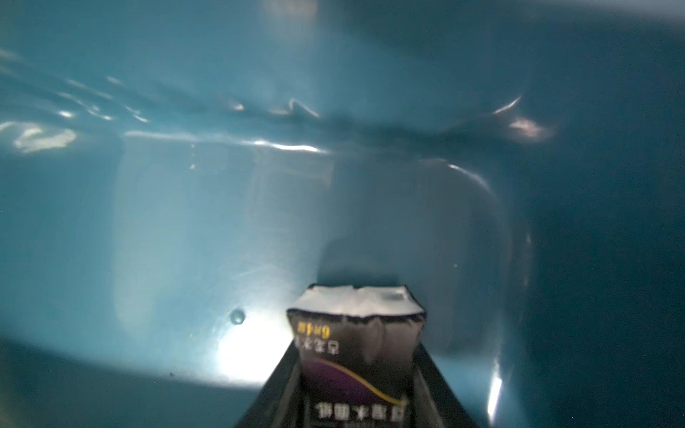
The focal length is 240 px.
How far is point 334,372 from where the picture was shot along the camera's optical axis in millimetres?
68

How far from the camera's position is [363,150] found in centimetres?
8.9

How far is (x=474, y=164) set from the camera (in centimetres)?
8.8

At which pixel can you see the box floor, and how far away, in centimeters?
(222, 222), 9.5 centimeters

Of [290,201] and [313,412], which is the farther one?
[290,201]

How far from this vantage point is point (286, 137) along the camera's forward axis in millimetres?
89

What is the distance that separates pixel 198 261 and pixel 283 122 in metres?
0.06

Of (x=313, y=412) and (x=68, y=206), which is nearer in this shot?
(x=313, y=412)

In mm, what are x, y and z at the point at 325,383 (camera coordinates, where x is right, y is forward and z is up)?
(-6, 68, -46)

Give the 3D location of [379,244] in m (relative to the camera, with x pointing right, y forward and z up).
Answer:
(0.013, 0.093, -0.012)

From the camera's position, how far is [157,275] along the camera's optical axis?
0.10m

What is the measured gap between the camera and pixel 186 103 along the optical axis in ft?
0.28

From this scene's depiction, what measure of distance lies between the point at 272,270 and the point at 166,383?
66 millimetres

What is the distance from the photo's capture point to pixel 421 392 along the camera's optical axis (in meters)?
0.07

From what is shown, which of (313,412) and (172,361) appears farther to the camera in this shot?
(172,361)

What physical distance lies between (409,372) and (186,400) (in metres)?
0.10

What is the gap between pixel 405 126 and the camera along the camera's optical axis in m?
0.08

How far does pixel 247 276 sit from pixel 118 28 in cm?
7.9
